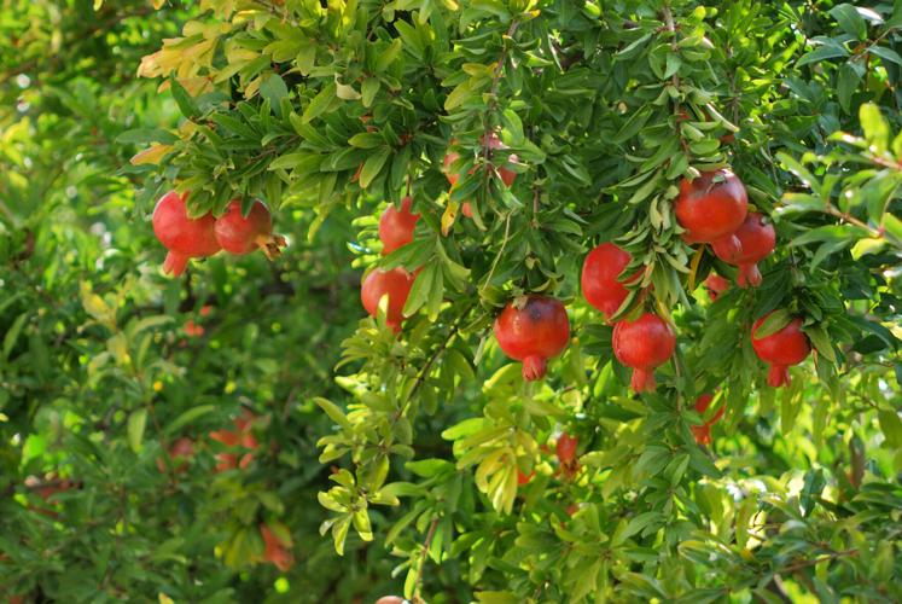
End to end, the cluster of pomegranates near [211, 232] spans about 16 centimeters.
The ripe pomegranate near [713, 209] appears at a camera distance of 194 centimeters.
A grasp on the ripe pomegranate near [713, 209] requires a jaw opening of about 8 centimeters.
